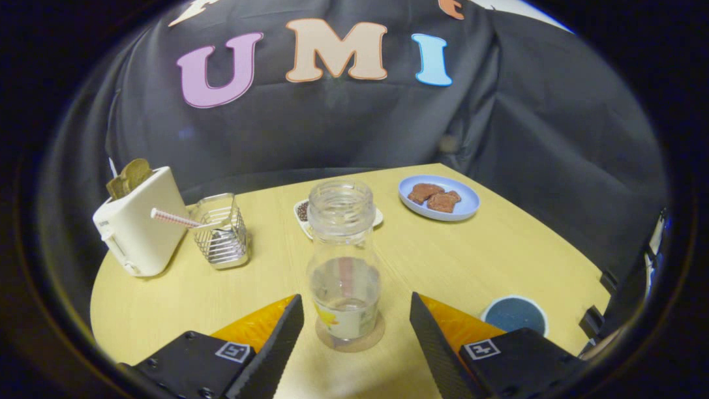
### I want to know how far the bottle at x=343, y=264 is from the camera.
That's 13.0 cm.

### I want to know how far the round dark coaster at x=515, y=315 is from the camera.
That's 13.1 cm.

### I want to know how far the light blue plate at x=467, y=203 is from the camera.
That's 46.3 cm.

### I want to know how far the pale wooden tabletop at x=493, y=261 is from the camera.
That's 29.5 cm.

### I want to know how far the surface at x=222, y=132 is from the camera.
That's 55.0 cm.

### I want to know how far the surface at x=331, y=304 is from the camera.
That's 14.0 cm.

